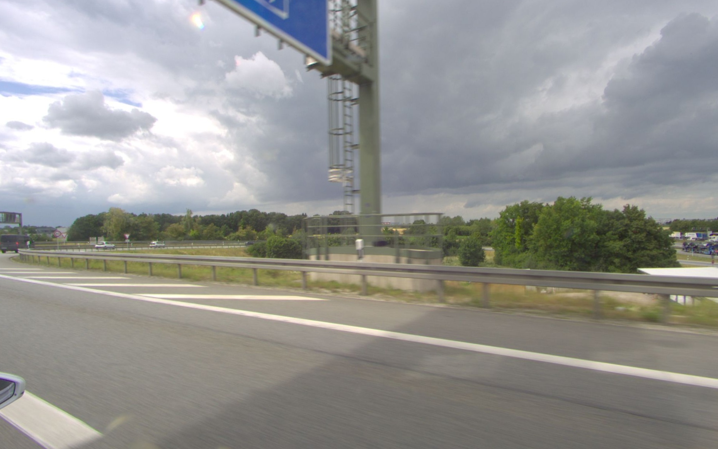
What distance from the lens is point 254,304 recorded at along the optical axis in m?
8.07

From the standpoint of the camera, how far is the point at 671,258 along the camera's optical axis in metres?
72.3

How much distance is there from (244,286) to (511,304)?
7.13 m

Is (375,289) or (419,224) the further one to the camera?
(419,224)

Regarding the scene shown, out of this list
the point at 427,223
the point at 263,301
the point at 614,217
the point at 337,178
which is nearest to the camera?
the point at 263,301

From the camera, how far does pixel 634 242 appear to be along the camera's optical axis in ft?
244

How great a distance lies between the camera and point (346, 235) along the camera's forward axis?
44.0 feet

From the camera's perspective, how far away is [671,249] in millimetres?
73745

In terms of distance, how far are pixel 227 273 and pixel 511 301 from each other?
1098 cm

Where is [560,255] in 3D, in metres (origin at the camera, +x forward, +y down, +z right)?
(76.32, 5.89, 40.71)

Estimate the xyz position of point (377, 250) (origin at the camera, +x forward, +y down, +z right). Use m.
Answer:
(11.20, 0.73, 0.55)

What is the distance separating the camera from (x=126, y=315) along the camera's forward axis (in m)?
7.13

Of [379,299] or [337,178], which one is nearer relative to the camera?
[379,299]

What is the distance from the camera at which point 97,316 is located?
6.91 m

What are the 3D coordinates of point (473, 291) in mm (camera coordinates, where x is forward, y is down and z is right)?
(11357, 1925, 3459)

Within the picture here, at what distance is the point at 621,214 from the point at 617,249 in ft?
29.2

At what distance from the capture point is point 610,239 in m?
76.4

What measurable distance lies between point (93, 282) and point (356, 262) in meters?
8.27

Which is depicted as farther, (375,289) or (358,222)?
(358,222)

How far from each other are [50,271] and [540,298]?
59.9 ft

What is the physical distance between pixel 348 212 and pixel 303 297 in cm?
423

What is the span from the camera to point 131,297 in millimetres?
9116

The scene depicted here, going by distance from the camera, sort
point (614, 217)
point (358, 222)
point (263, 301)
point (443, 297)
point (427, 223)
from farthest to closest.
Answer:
point (614, 217), point (358, 222), point (427, 223), point (443, 297), point (263, 301)
